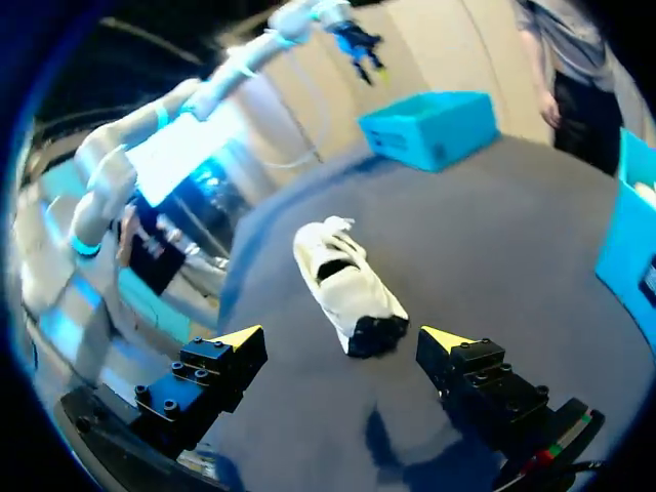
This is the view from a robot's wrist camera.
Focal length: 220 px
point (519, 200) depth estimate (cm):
28.6
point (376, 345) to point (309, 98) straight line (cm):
192.1
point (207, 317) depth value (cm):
113.3
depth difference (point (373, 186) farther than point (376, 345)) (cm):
32.0
